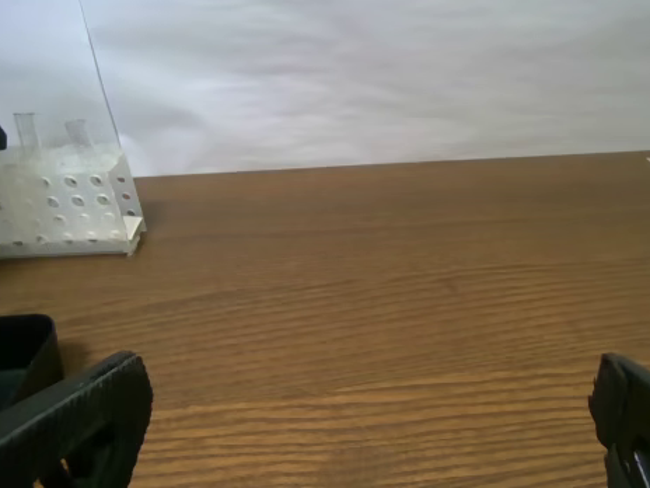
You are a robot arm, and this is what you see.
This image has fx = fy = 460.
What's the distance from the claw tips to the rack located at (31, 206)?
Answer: approx. 17.4 in
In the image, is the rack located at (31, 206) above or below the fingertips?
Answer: above
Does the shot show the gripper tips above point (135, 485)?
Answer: yes
